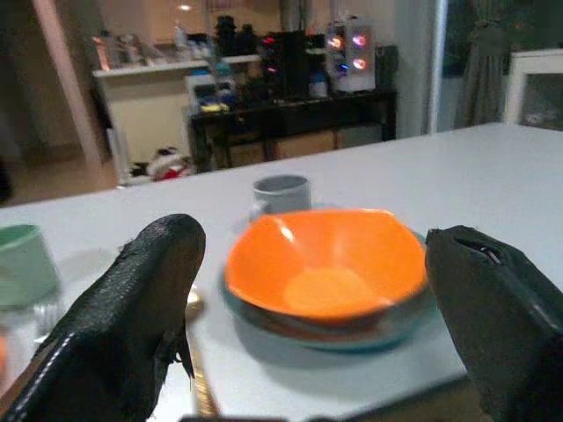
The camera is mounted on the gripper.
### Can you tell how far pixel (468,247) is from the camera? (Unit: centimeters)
8.3 centimeters

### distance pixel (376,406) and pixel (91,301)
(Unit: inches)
9.4 inches

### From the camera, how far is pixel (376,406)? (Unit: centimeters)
24.4 centimeters

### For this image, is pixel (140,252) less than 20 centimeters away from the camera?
Yes

